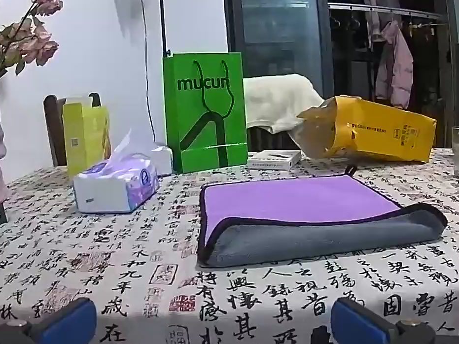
Pushing the green paper bag at (204, 85) to the tissue pack at (113, 185) moves it, in depth from the camera, closer
The towel at (275, 100), as compared with the green paper bag at (204, 85), is found further to the right in the image.
In terms of distance from the viewer, the green paper bag at (204, 85) is, compared with the towel at (275, 100), closer.
toward the yellow bag at (346, 125), the camera-relative depth direction for the towel at (275, 100): closer
